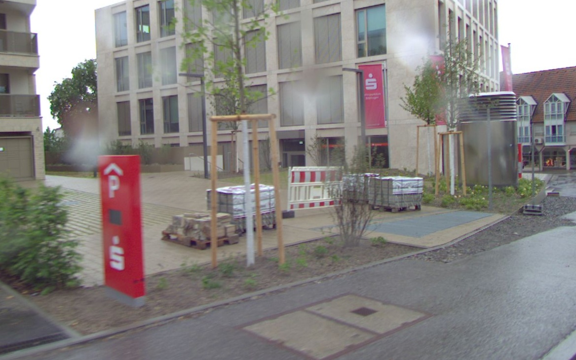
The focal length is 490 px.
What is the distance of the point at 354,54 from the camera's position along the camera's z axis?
3049 centimetres

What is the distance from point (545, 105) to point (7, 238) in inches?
3003

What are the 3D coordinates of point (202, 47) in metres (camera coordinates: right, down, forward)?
(-1.27, -1.90, 7.09)

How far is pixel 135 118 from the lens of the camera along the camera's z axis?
40.0 metres

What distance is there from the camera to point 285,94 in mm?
33257

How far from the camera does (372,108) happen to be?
24135mm

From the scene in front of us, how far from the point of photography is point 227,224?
26.9 ft

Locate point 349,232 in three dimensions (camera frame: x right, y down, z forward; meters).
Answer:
(0.91, 0.78, 7.86)

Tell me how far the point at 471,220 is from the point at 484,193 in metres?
4.87

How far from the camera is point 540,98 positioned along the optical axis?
238 feet

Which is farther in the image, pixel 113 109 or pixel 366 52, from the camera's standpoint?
pixel 113 109

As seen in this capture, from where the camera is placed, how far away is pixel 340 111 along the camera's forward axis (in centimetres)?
3149

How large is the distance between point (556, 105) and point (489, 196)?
6182 centimetres

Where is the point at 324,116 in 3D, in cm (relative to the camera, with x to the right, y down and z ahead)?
(224, -395, 3201)

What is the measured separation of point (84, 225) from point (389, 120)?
74.5ft

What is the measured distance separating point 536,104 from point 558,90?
134 inches

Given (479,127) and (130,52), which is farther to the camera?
(130,52)

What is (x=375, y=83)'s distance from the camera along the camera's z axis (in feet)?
79.1

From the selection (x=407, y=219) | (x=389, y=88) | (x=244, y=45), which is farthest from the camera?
(x=389, y=88)

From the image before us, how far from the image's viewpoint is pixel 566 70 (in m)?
72.3

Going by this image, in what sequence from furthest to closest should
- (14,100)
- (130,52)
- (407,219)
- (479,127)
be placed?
(130,52) > (14,100) > (479,127) > (407,219)

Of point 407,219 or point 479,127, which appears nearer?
point 407,219

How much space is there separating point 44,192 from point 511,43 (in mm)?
20975
